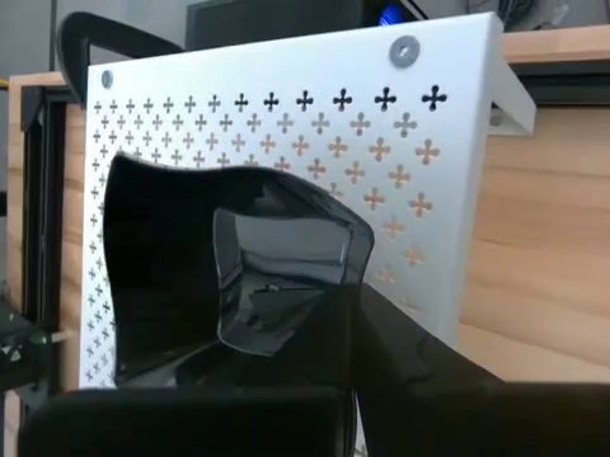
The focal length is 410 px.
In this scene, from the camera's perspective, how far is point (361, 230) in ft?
0.413

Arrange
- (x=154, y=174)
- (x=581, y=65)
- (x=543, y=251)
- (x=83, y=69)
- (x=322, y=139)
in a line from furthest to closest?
(x=83, y=69)
(x=543, y=251)
(x=581, y=65)
(x=322, y=139)
(x=154, y=174)

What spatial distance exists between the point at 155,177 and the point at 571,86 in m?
0.198

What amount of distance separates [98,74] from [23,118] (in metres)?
0.415

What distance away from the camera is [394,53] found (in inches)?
4.96

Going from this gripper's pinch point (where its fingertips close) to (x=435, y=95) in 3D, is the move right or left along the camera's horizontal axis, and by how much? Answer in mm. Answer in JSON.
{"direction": "right", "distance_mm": 26}

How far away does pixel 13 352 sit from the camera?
536 mm

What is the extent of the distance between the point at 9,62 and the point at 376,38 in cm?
320.3

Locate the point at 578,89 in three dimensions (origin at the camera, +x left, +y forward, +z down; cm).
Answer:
(-13.4, 19.9, -6.8)

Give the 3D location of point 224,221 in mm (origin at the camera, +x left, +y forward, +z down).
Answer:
(25, 131, -2)

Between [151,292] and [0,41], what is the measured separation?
10.937ft

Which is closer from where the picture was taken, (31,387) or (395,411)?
(395,411)

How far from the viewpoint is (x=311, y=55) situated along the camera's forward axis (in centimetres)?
14.4

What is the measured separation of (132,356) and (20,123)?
0.557 m

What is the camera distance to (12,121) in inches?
24.27

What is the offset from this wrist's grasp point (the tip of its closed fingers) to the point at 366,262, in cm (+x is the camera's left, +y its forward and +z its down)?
(-0.7, 1.8, -0.9)

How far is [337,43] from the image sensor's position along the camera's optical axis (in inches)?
5.41

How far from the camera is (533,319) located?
228 millimetres

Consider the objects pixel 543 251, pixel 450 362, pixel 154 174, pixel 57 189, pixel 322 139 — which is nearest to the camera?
pixel 450 362

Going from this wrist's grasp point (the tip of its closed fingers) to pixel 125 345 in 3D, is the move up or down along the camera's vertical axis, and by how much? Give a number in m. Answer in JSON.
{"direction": "down", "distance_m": 0.018}

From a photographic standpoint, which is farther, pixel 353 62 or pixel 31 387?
pixel 31 387

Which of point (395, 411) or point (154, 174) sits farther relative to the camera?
point (154, 174)

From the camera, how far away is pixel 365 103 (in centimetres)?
13.3

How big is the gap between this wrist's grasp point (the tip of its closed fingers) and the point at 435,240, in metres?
0.033

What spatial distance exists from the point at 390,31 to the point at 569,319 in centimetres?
18.3

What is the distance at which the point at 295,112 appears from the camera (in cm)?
14.9

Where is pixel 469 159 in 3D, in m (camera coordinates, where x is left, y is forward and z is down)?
(-0.046, 0.115, -0.019)
